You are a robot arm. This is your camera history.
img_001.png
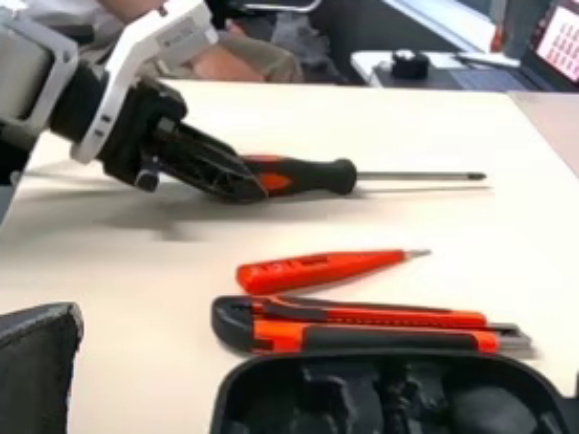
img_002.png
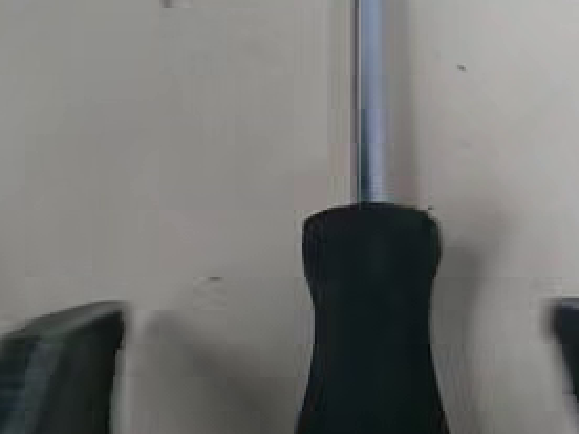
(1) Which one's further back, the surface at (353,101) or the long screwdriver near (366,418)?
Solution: the surface at (353,101)
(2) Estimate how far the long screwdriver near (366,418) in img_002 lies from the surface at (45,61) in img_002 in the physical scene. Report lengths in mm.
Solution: roughly 72 millimeters
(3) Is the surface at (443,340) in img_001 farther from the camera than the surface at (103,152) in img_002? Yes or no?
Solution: yes
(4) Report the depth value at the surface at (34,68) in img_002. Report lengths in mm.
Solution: roughly 128 millimeters
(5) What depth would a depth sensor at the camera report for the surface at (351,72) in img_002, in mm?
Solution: roughly 127 millimeters
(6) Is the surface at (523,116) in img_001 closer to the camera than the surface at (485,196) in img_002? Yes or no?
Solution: no
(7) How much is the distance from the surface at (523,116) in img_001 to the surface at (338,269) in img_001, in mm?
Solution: roughly 323 millimeters
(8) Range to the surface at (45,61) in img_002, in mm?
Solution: roughly 129 millimeters
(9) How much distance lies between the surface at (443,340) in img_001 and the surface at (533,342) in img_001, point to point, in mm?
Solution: roughly 55 millimeters
